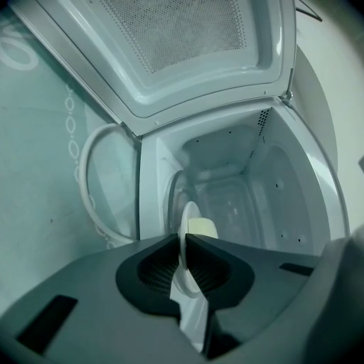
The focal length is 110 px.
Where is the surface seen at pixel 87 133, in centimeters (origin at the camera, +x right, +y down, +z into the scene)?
(-10.4, -5.3, 8.9)

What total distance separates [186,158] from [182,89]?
0.438 feet

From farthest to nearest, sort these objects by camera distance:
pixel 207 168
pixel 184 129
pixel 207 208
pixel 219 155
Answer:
pixel 207 208, pixel 207 168, pixel 219 155, pixel 184 129

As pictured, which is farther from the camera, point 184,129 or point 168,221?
point 184,129

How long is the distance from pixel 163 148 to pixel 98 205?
115 mm

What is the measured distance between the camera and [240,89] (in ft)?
0.307

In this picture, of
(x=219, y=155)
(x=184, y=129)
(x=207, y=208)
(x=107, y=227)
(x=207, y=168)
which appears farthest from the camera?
(x=207, y=208)

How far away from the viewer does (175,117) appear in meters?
0.128

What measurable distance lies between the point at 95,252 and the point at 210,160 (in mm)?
276

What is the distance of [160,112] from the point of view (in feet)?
0.394

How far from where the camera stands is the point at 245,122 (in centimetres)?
13.2

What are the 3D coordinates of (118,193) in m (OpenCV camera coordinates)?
(-0.076, 0.014, 0.117)

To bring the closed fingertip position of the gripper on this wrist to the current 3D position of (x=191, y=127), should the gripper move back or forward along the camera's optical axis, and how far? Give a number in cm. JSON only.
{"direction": "forward", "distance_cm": 2.9}

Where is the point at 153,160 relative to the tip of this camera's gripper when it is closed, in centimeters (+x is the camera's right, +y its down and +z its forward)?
(-4.7, -8.3, 3.0)

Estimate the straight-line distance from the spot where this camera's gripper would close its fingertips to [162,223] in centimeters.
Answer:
3.1

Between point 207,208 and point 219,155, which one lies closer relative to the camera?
point 219,155

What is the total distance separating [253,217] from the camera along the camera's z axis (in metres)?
0.279

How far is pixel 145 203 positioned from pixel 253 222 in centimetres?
31.6

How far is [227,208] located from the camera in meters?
0.329

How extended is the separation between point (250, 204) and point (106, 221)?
0.357 meters

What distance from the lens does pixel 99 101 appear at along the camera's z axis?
9.1 centimetres

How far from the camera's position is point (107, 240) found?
8.9 cm

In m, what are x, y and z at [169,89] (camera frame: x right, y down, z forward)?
(-0.015, -0.103, 0.098)

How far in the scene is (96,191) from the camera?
0.092m

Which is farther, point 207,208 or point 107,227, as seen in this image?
point 207,208

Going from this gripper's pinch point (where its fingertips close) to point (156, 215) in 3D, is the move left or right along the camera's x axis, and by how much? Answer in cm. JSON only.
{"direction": "left", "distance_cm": 3.7}

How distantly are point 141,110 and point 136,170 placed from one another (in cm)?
8.5
